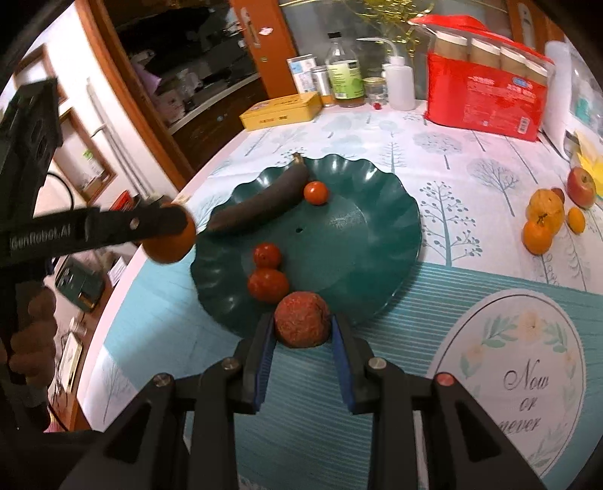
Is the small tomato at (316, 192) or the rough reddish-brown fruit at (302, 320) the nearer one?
the rough reddish-brown fruit
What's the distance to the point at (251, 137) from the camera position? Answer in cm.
47.4 centimetres
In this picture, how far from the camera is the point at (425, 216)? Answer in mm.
219 millimetres
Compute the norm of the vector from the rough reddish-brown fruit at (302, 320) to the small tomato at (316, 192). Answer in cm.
17.6 centimetres
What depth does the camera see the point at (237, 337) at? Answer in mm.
197 millimetres
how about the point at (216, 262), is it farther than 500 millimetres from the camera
no
